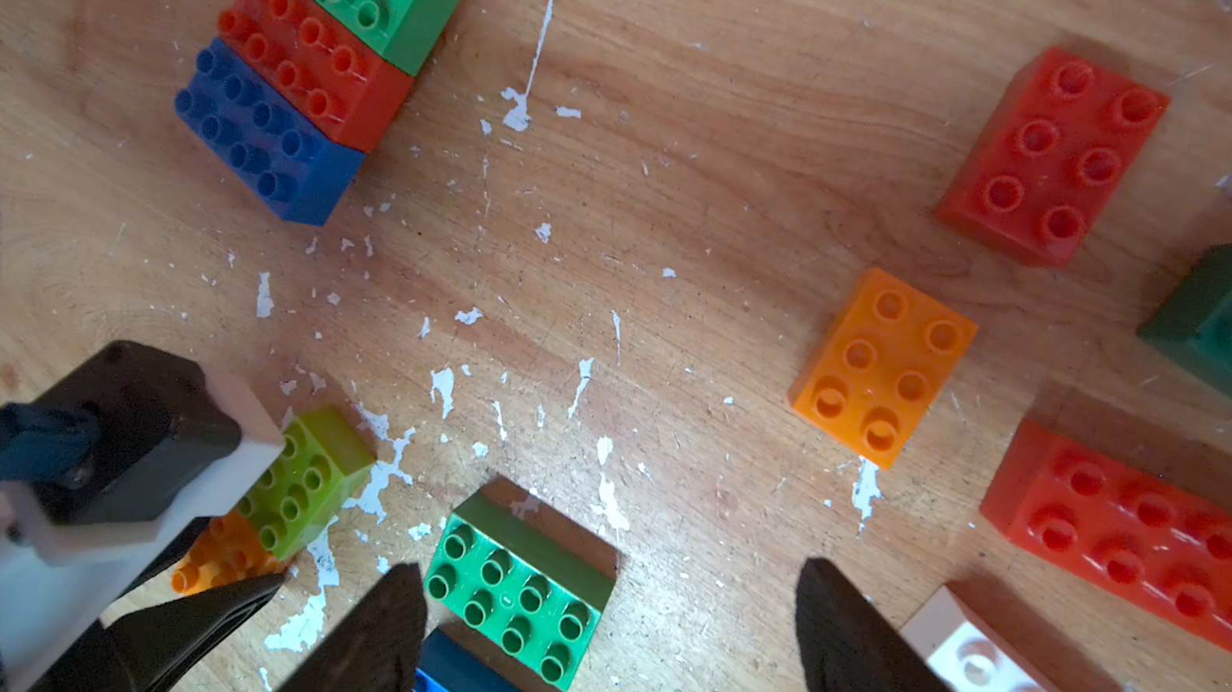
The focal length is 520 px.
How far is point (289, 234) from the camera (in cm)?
23.3
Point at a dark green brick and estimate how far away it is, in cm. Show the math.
Location: (506, 578)
Opposite edges: (441, 540), (591, 637)
Size in pixels = √((591 − 441)² + (637 − 540)²) = 179 px
Real size ≈ 6.2 cm
Distance from the camera = focal length × real size / size in pixels = 520 × 6.2 / 179 = 18.0 cm
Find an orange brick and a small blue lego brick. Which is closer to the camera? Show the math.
Orange brick: pixel (884, 361), depth ≈ 15.5 cm
Small blue lego brick: pixel (294, 167), depth ≈ 18.3 cm
Comparison: 15.5 < 18.3
Answer: orange brick
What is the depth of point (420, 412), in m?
0.217
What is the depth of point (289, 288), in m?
0.233
